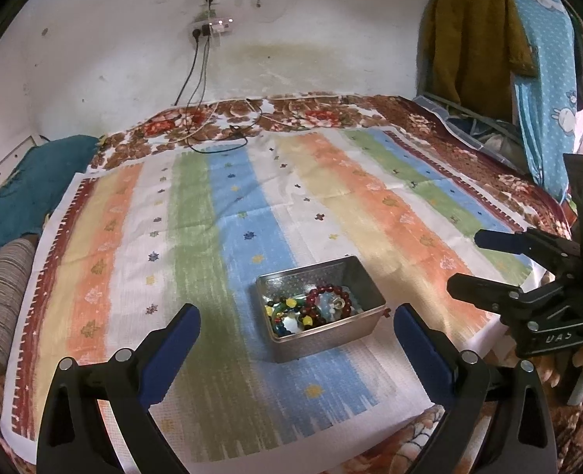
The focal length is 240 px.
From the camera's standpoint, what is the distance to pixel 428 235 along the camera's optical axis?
453mm

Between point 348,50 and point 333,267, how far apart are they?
1141mm

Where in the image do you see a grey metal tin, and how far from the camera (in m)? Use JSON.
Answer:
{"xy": [334, 336], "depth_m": 0.259}

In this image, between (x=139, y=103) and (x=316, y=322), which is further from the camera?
(x=139, y=103)

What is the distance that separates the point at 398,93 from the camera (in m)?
1.128

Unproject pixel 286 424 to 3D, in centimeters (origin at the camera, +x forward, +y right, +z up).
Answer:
(20.3, -0.6, -20.4)

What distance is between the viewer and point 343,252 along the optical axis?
41.0cm

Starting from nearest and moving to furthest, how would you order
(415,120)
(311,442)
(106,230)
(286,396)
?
1. (311,442)
2. (286,396)
3. (106,230)
4. (415,120)

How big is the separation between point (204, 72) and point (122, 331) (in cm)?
99.3

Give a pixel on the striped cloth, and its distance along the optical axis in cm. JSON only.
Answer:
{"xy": [214, 224], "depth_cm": 45.8}

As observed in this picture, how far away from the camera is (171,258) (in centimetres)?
38.6

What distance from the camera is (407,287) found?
1.157 ft

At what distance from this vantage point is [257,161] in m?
0.647

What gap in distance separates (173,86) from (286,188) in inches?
29.99

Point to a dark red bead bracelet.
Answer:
(326, 295)

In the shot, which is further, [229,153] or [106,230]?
[229,153]

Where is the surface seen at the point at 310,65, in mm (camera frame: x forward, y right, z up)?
(914, 85, 806)

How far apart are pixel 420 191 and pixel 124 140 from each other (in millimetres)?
1087

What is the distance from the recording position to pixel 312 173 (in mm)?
606

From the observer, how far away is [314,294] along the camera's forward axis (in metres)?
0.336
